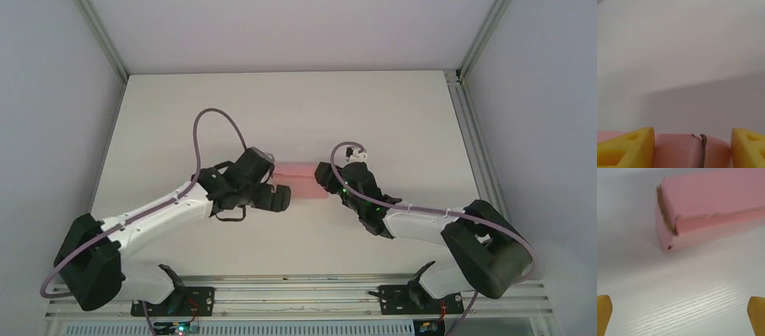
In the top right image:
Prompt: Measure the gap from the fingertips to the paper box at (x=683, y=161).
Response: 16 millimetres.

